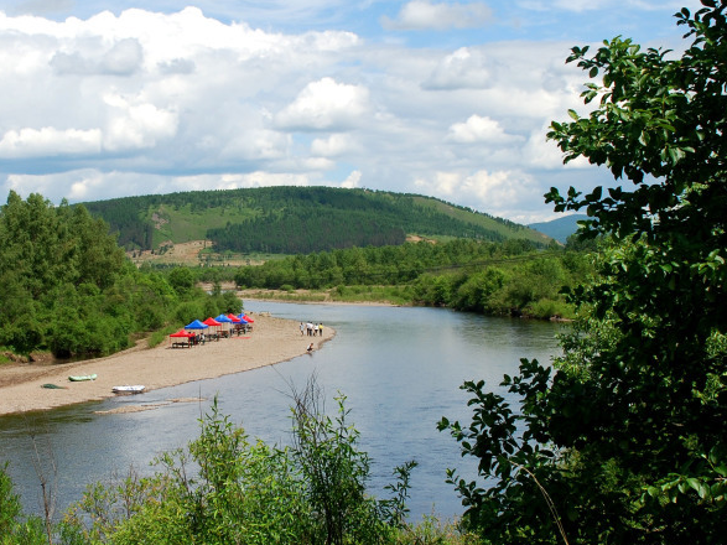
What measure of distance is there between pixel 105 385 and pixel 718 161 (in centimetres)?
5605

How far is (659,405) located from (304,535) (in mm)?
4597

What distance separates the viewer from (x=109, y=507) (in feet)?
68.5

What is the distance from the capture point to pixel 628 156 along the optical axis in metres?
6.04

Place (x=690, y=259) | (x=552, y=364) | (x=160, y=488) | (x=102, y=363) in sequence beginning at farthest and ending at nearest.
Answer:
1. (x=102, y=363)
2. (x=160, y=488)
3. (x=552, y=364)
4. (x=690, y=259)

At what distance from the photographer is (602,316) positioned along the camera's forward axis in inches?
264

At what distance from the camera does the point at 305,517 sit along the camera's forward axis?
9.63 meters

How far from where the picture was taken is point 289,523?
9528 millimetres

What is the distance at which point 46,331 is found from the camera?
243 feet

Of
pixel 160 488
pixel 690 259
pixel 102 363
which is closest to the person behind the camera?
pixel 690 259

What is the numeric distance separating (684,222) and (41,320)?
75590 millimetres

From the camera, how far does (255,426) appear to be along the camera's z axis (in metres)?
38.4

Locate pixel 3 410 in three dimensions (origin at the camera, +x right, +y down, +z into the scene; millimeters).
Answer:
(-20922, 8033, 46535)

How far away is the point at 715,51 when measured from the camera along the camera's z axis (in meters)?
6.38

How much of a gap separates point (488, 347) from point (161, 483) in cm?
5490

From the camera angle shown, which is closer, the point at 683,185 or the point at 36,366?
the point at 683,185

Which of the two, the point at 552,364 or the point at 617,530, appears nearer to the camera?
the point at 617,530

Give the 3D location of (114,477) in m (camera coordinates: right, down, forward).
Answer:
(-8.68, 7.15, 28.29)

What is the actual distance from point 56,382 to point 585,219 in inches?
2280

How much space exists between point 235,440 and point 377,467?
60.4ft

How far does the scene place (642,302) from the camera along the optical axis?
6086mm

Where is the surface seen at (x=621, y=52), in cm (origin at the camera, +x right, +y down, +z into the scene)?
(194, -167, 663)

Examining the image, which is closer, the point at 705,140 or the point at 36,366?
the point at 705,140
